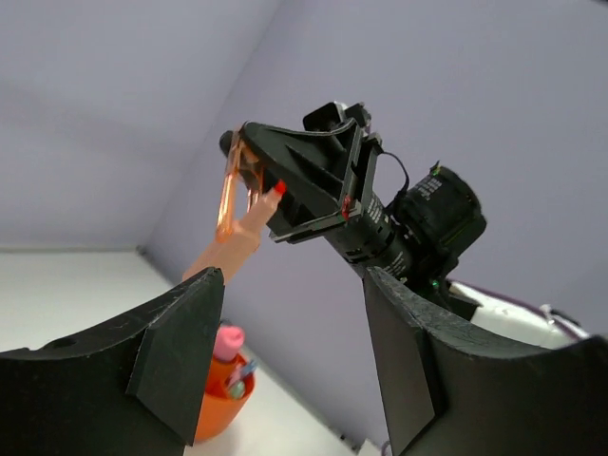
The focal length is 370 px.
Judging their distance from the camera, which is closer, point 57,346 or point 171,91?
point 57,346

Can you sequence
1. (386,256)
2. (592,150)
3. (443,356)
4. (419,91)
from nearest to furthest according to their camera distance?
1. (443,356)
2. (386,256)
3. (592,150)
4. (419,91)

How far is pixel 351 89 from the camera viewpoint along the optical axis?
32.03 inches

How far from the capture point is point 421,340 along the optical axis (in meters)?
0.078

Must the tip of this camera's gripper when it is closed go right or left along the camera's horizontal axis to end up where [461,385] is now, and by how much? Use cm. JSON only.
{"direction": "right", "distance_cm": 3.0}

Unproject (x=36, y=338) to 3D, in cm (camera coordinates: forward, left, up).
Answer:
(53.0, 39.0, -15.2)

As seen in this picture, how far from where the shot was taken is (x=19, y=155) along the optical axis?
0.619 metres

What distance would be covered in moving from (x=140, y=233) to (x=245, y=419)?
1.863 feet

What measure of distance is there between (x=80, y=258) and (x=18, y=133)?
0.898ft

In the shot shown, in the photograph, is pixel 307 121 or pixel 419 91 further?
pixel 419 91

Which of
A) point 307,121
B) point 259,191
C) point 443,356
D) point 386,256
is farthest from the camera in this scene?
point 307,121

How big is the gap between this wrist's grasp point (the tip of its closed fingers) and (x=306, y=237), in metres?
0.134

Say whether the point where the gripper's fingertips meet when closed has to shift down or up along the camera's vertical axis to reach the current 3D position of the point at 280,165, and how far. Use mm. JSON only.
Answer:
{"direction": "up", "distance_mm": 58}

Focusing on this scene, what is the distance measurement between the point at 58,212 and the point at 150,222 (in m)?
0.255

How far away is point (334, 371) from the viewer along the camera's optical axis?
0.804 m

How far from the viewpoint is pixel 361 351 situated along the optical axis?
78.5cm

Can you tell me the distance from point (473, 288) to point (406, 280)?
11.3 cm

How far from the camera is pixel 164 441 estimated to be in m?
0.091

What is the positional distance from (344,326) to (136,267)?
499mm

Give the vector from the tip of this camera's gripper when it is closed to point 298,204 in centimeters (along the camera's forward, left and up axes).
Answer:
(12.4, 0.0, 3.7)

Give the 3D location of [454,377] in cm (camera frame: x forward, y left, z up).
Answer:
(6.0, -2.4, -2.3)

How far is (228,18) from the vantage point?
79.7 cm

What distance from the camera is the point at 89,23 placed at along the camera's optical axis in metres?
0.590

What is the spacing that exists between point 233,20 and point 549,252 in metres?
0.794

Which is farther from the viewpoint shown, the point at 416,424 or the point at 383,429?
the point at 383,429

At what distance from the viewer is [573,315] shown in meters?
0.646

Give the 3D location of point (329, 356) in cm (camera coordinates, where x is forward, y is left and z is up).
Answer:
(81.0, -4.9, -26.9)
